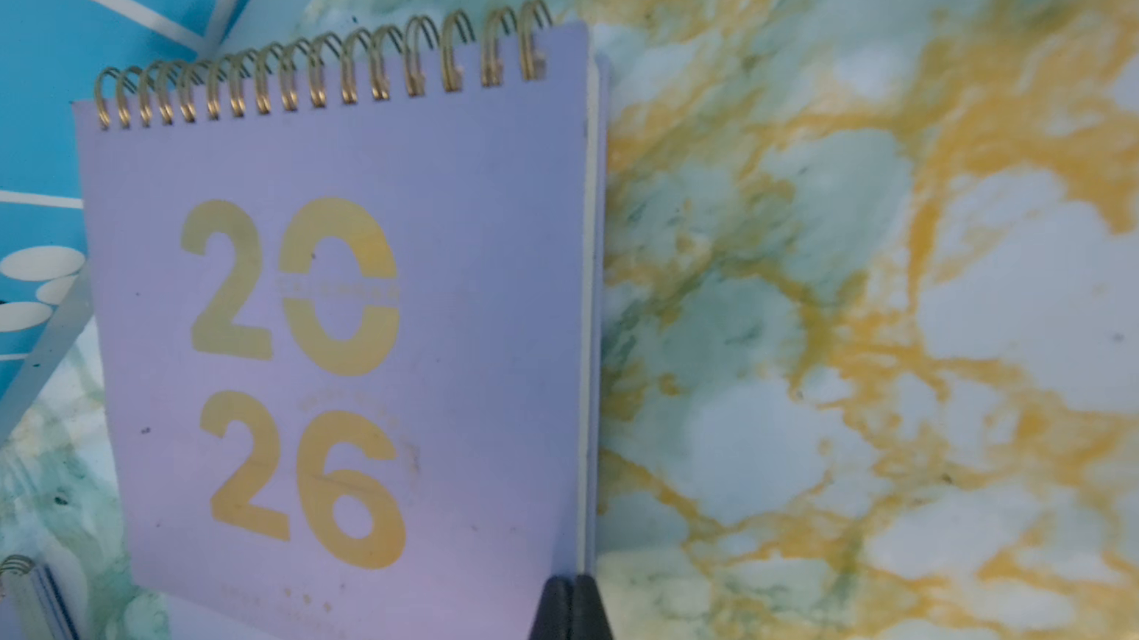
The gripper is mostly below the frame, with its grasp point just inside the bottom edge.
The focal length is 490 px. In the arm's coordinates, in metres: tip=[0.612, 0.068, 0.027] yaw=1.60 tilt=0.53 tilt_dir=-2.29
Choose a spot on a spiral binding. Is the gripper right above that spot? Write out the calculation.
Spiral binding: pixel (19, 564)
Where the gripper would land: (557, 604)
Gap right in the image ≈ -0.260 m
Gap up in the image ≈ -0.061 m (as if seen from straight overhead; perspective puts the point's pixel above the landing spot)
Image right, in the arm's axes = (cos(yaw), sin(yaw)) = (cos(1.60), sin(1.60)) = (-0.029, 1.000)
Image up, in the arm's axes = (-sin(yaw), cos(yaw)) = (-1.000, -0.029)
Move = gap right * image right + gap up * image up = -0.260 * (-0.029, 1.000) + (-0.061) * (-1.000, -0.029) = (0.069, -0.258) m
Goal = tip + move = (0.612, 0.068) + (0.069, -0.258) = (0.681, -0.190) m
Distance to move = sqrt(0.069^2 + (-0.258)^2) = 0.267 m
Lined up (within 0.02 m)? 0.267 >= 0.02, so no
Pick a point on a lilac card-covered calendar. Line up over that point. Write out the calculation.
Lilac card-covered calendar: pixel (347, 254)
Where the gripper would land: (557, 604)
Gap right in the image ≈ -0.044 m
Gap up in the image ≈ 0.063 m
Image right, in the arm's axes = (cos(yaw), sin(yaw)) = (cos(1.60), sin(1.60)) = (-0.029, 1.000)
Image up, in the arm's axes = (-sin(yaw), cos(yaw)) = (-1.000, -0.029)
Move = gap right * image right + gap up * image up = -0.044 * (-0.029, 1.000) + 0.063 * (-1.000, -0.029) = (-0.062, -0.046) m
Goal = tip + move = (0.612, 0.068) + (-0.062, -0.046) = (0.550, 0.022) m
Distance to move = sqrt((-0.062)^2 + (-0.046)^2) = 0.077 m
Lined up before the move (within 0.02 m)? 0.077 >= 0.02, so no
